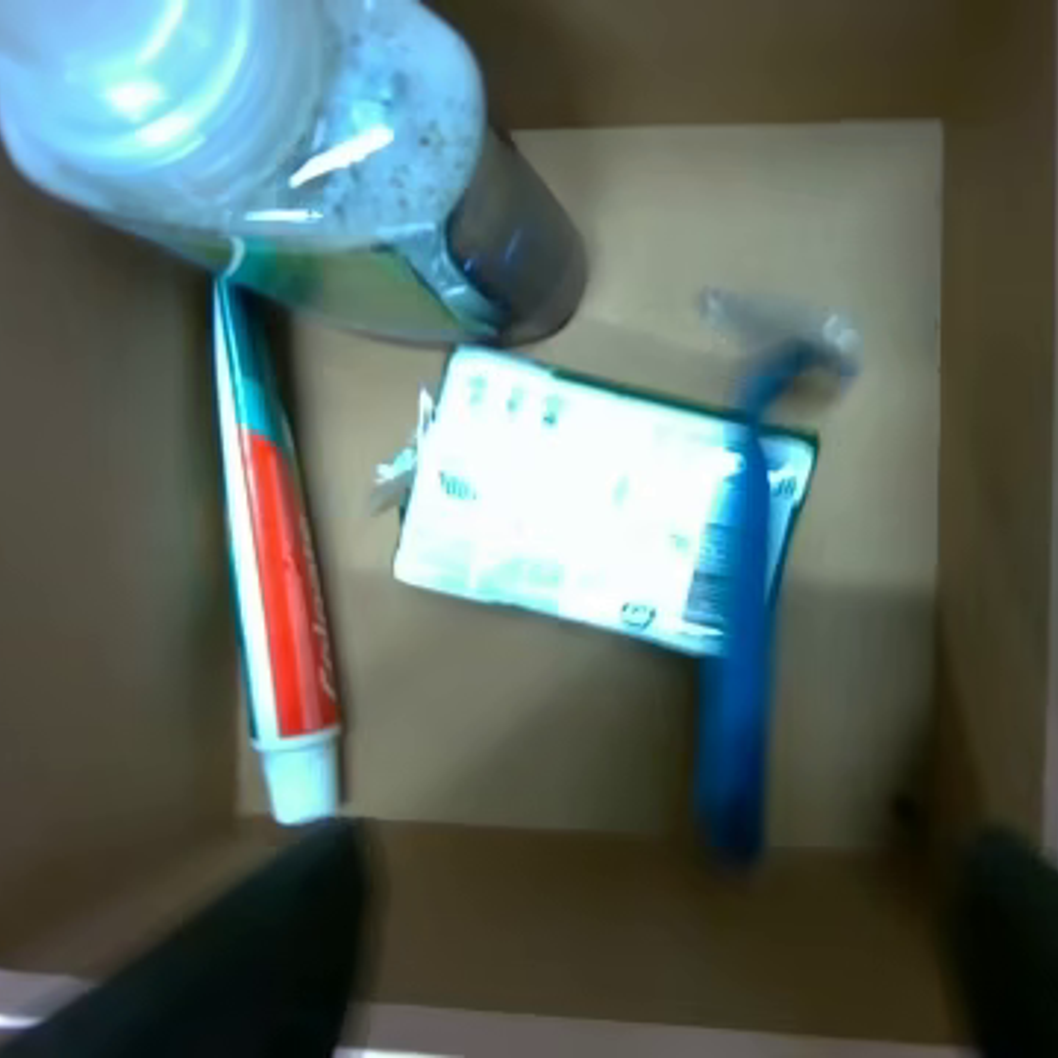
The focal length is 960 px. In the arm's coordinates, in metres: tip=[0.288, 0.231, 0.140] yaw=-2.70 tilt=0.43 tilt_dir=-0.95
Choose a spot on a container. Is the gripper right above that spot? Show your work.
Container: at (850, 171)
Spot straight below the gripper: (696, 661)
Offset right in the picture ≈ 0.038 m
Offset up in the picture ≈ 0.123 m
Picture right, in the arm's axes = (cos(yaw), sin(yaw)) = (cos(-2.70), sin(-2.70)) = (-0.904, -0.427)
Picture up, in the arm's axes = (-sin(yaw), cos(yaw)) = (0.427, -0.904)
Move = offset right × picture right + offset up × picture up = 0.038 × (-0.904, -0.427) + 0.123 × (0.427, -0.904) = (0.018, -0.127) m
New position = tip + move = (0.288, 0.231) + (0.018, -0.127) = (0.306, 0.104) m
Length of the move = √(0.018² + (-0.127)²) = 0.128 m
Lined up (within 0.02 m)? 0.128 ≥ 0.02, so no
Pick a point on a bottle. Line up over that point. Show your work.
Bottle: at (263, 130)
Spot straight below the gripper: (696, 661)
Offset right in the picture ≈ -0.056 m
Offset up in the picture ≈ 0.090 m
Picture right, in the arm's axes = (cos(yaw), sin(yaw)) = (cos(-2.70), sin(-2.70)) = (-0.904, -0.427)
Picture up, in the arm's axes = (-sin(yaw), cos(yaw)) = (0.427, -0.904)
Move = offset right × picture right + offset up × picture up = -0.056 × (-0.904, -0.427) + 0.090 × (0.427, -0.904) = (0.089, -0.057) m
New position = tip + move = (0.288, 0.231) + (0.089, -0.057) = (0.377, 0.174) m
Length of the move = √(0.089² + (-0.057)²) = 0.106 m
Already lined up (within 0.02 m)? 0.106 ≥ 0.02, so no
